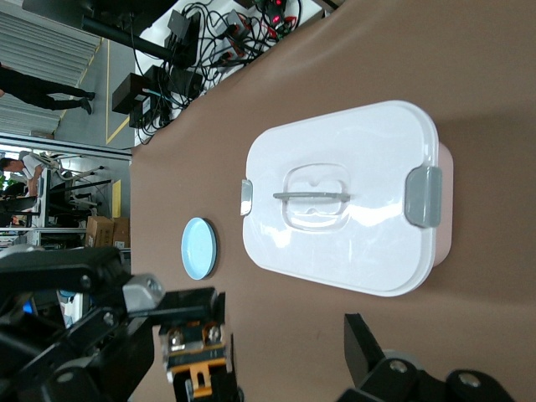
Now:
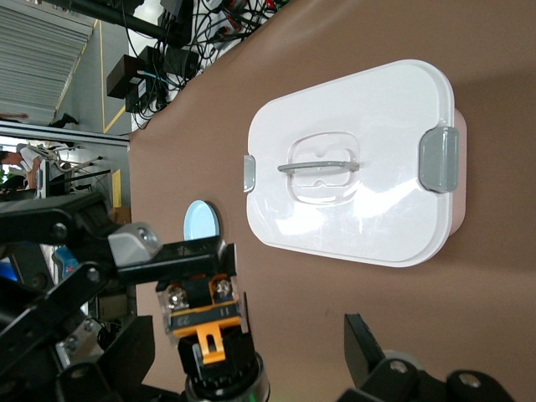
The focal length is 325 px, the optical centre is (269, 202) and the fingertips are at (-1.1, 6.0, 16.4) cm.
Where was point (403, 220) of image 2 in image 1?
[389, 252]
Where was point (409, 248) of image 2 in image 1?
[395, 278]
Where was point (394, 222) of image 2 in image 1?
[381, 253]
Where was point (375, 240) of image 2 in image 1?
[363, 269]
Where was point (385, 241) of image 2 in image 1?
[373, 271]
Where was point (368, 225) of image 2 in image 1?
[357, 255]
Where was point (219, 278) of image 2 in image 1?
[211, 325]
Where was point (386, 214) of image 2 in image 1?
[374, 245]
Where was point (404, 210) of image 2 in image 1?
[390, 242]
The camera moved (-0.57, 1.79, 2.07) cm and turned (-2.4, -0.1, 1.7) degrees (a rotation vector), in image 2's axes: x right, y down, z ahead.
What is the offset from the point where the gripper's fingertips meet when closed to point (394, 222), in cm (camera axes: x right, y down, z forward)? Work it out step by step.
In image 1: (381, 253)
Lens distortion: small
Corrected for the turn = (381, 253) rotated by (2.4, 0.1, -1.7) degrees = (382, 236)
Parallax in y = 236 - 222 = 14 px
Pixels from centre = 236 - 202 = 34 px
Depth = (focal length × move down - pixels from centre × move ahead) / parallax = (325 × 1.79 - 34 × 2.07) / 14 = (581.75 - 70.38) / 14 = 511.37 / 14 = 36.5 cm
Right of the camera = (x - centre x) × depth / focal length = (394 - 269) × 36.5 / 325 = 14.0 cm
Down from the camera = (y - centre y) × depth / focal length = (222 - 202) × 36.5 / 325 = 2.2 cm
Offset = (right, down, depth) - fingertips = (14.0, 2.2, 36.5) - (-1.1, 6.0, 16.4) = (15.1, -3.8, 20.1) cm
If I closed now, would that point be between the fingertips? no
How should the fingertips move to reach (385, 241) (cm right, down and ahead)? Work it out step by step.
In image 1: (373, 271)
Lens distortion: small
Corrected for the turn = (373, 271) rotated by (2.4, 0.1, -1.7) degrees = (375, 254)
Parallax in y = 254 - 241 = 13 px
Pixels from centre = 254 - 202 = 52 px
Depth = (focal length × move down - pixels from centre × move ahead) / parallax = (325 × 1.79 - 52 × 2.07) / 13 = (581.75 - 107.64) / 13 = 474.11 / 13 = 36.5 cm
Right of the camera = (x - centre x) × depth / focal length = (385 - 269) × 36.5 / 325 = 13.0 cm
Down from the camera = (y - centre y) × depth / focal length = (241 - 202) × 36.5 / 325 = 4.4 cm
Offset = (right, down, depth) - fingertips = (13.0, 4.4, 36.5) - (-1.1, 6.0, 16.4) = (14.1, -1.6, 20.1) cm
If I closed now, would that point be between the fingertips? no
